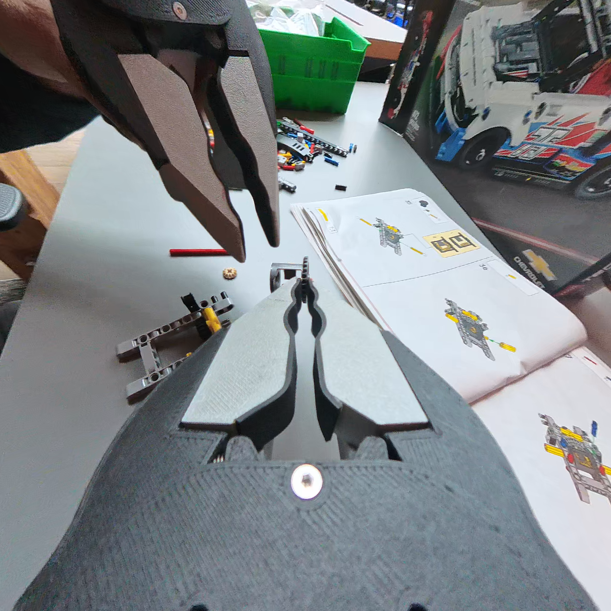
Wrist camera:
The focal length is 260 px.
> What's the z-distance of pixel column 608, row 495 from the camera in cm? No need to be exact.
17
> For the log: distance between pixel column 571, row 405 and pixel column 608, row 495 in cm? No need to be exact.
6
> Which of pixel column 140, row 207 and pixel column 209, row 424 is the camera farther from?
pixel column 140, row 207
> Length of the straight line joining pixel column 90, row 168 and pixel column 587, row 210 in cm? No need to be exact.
52
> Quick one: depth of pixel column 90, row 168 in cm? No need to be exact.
31
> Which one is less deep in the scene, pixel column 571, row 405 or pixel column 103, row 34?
pixel column 103, row 34
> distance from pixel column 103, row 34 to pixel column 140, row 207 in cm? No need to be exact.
20
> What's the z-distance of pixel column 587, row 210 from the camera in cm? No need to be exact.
23
